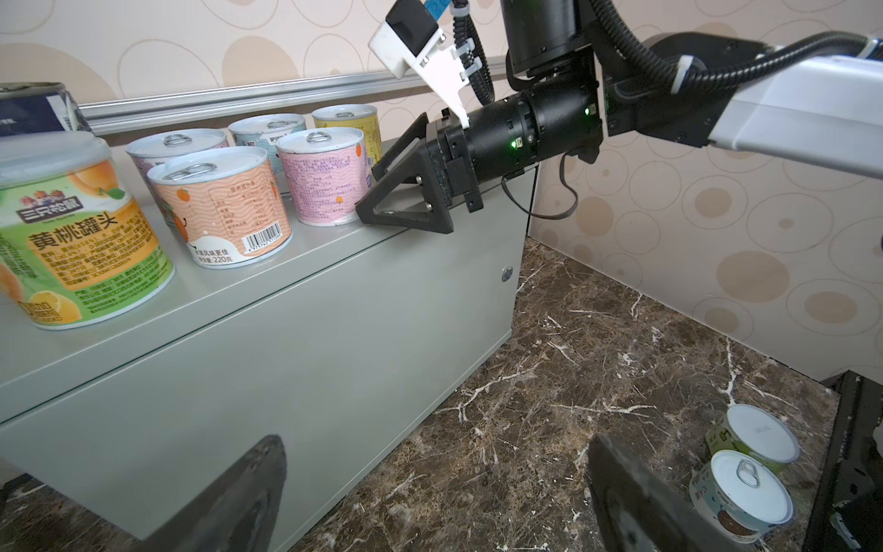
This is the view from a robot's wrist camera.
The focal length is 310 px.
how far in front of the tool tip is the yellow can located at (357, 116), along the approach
327 mm

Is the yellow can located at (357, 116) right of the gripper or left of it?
left

